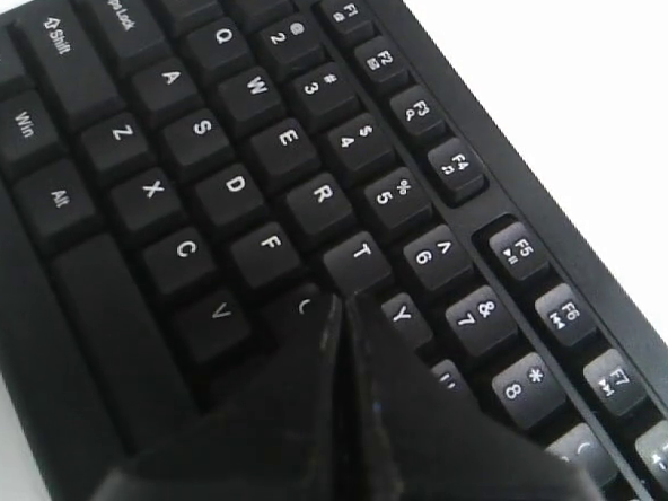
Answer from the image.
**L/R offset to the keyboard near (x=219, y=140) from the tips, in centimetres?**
3.2 cm to the left

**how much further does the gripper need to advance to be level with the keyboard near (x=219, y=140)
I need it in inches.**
approx. 1.8 in

